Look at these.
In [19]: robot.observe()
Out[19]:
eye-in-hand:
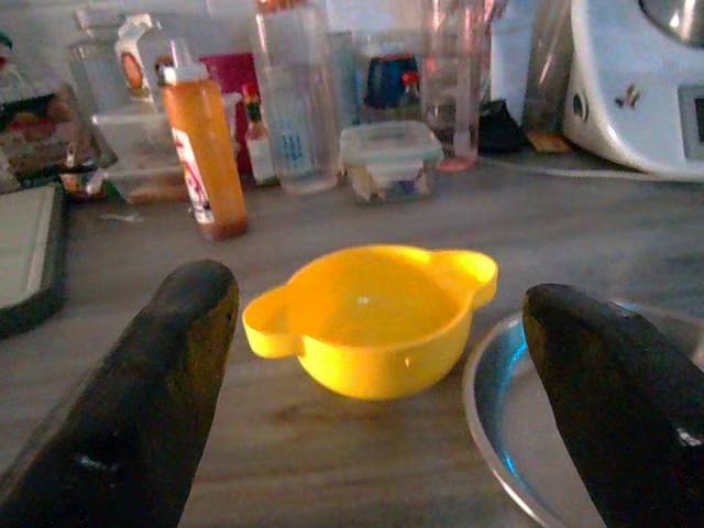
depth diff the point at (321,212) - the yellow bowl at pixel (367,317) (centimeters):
21.1
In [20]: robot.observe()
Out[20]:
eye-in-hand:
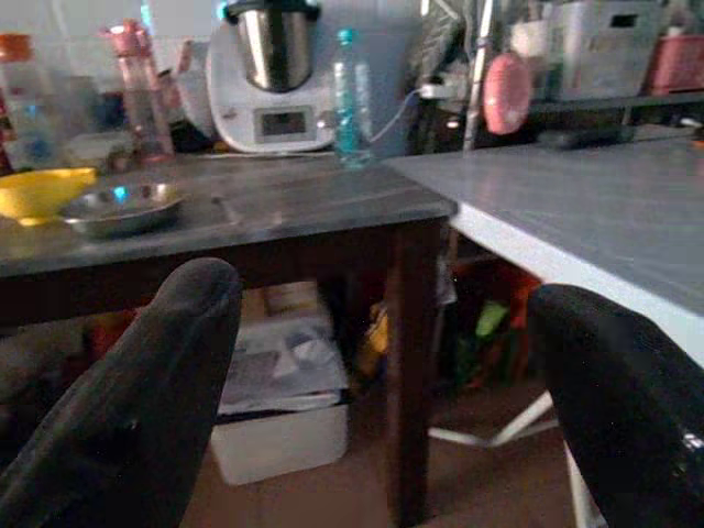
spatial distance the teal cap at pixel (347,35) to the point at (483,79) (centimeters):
30.6
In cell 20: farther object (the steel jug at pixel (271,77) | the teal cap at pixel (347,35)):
steel jug
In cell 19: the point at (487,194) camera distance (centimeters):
49.4
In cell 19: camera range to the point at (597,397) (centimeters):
7.4
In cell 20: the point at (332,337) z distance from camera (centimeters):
114.0
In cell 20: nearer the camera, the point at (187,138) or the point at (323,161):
point at (323,161)
